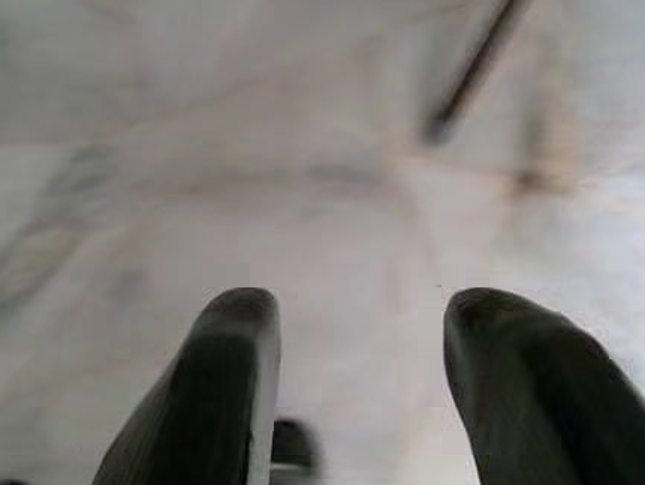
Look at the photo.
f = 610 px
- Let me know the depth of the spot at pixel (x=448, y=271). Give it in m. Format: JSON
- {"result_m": 0.706}
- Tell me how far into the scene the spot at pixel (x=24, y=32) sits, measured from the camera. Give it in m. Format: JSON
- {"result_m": 0.801}
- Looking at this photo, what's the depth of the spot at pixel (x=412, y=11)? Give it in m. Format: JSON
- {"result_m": 0.814}
